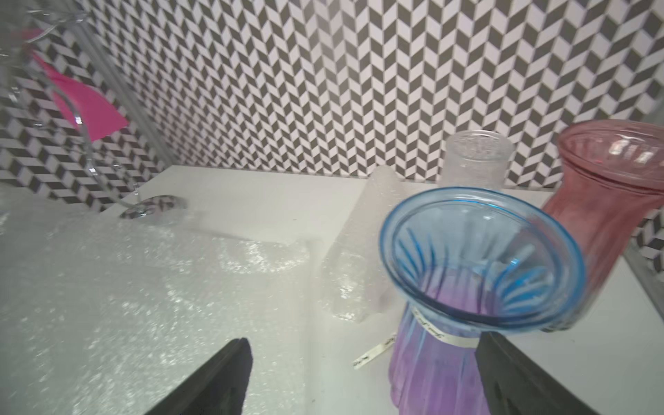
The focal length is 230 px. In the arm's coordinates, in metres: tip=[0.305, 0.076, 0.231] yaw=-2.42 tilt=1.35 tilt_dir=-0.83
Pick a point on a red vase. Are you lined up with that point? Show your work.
Red vase: at (612, 151)
Where the gripper would land if lowered vertically: below the image
Offset right in the image ≈ 0.245 m
Offset up in the image ≈ 0.162 m
Image right, in the arm's axes = (cos(yaw), sin(yaw)) = (cos(-2.42), sin(-2.42)) = (-0.751, -0.661)
Image up, in the arm's axes = (-sin(yaw), cos(yaw)) = (0.661, -0.751)
Move = offset right · image right + offset up · image up = 0.245 · (-0.751, -0.661) + 0.162 · (0.661, -0.751) = (-0.077, -0.284) m
New position = tip + move = (0.305, 0.076) + (-0.077, -0.284) = (0.228, -0.208) m
Distance to move = √((-0.077)² + (-0.284)²) = 0.294 m
Lined up (within 0.02 m)? 0.294 ≥ 0.02, so no
